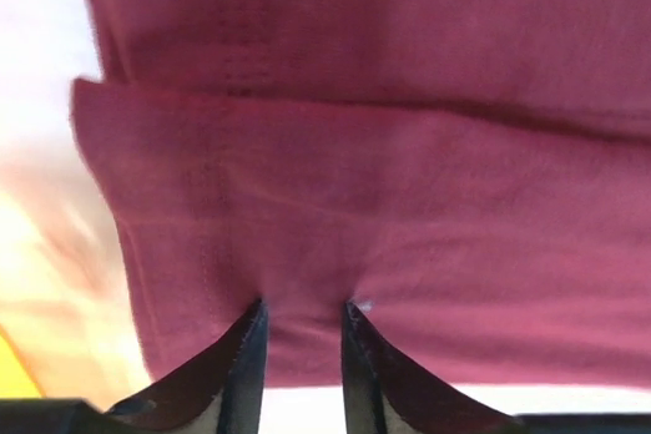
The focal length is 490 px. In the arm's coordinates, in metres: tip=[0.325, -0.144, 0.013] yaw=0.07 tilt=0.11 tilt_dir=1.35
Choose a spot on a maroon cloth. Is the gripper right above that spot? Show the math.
Maroon cloth: pixel (435, 134)
Where the gripper would land: (302, 313)
Error right in the picture: about 0.029 m
Error up in the picture: about 0.063 m
Picture right, in the arm's axes = (cos(yaw), sin(yaw)) = (cos(0.07), sin(0.07)) = (0.998, 0.070)
Picture up, in the arm's axes = (-sin(yaw), cos(yaw)) = (-0.070, 0.998)
Move = error right * picture right + error up * picture up = 0.029 * (0.998, 0.070) + 0.063 * (-0.070, 0.998) = (0.025, 0.065) m
New position = tip + move = (0.325, -0.144) + (0.025, 0.065) = (0.350, -0.079) m
Length of the move = sqrt(0.025^2 + 0.065^2) = 0.070 m
Lined up (within 0.02 m)? 0.070 >= 0.02, so no
